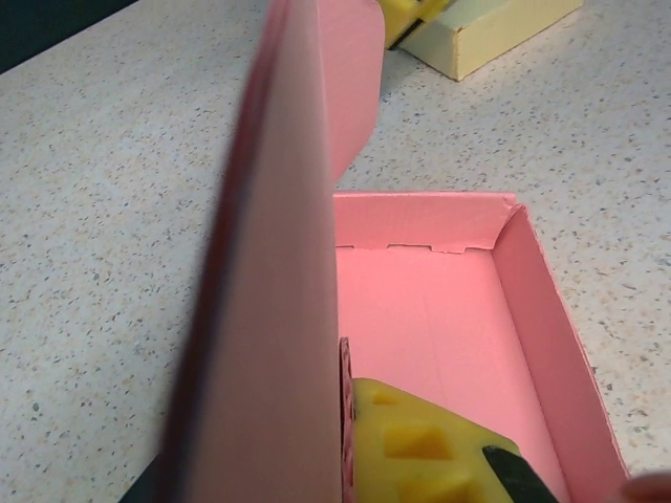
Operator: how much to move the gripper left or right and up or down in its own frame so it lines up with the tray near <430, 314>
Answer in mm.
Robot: 47 mm to the right and 56 mm down.
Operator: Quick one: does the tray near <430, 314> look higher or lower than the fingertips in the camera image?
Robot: Higher.
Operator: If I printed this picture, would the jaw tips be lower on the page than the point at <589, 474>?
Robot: No.
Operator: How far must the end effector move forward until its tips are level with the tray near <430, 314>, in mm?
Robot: 111 mm.
